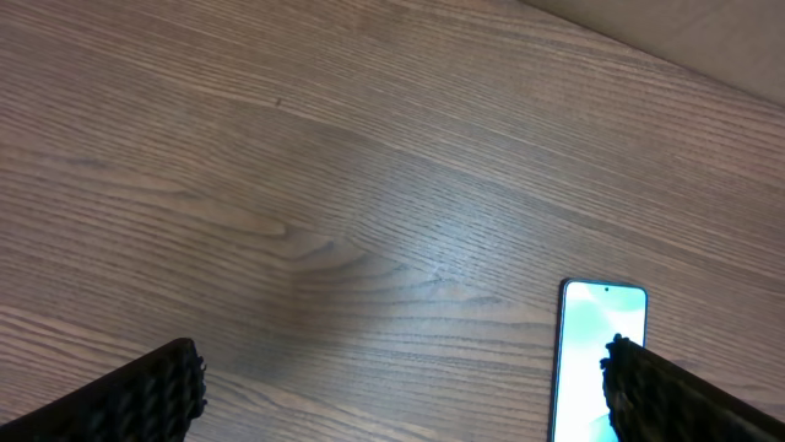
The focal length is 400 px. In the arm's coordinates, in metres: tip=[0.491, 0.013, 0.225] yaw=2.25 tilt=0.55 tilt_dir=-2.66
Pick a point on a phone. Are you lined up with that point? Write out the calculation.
Phone: pixel (601, 306)
Spot straight below the gripper: (356, 287)
Offset right in the image ≈ 0.204 m
Offset up in the image ≈ -0.014 m
Image right, in the arm's axes = (cos(yaw), sin(yaw)) = (cos(2.25), sin(2.25)) = (-0.628, 0.778)
Image up, in the arm's axes = (-sin(yaw), cos(yaw)) = (-0.778, -0.628)
Move = offset right × image right + offset up × image up = 0.204 × (-0.628, 0.778) + (-0.014) × (-0.778, -0.628) = (-0.117, 0.168) m
Goal = tip + move = (0.491, 0.013) + (-0.117, 0.168) = (0.374, 0.181) m
Distance to move = √((-0.117)² + 0.168²) = 0.205 m
Lined up (within 0.02 m)? 0.205 ≥ 0.02, so no
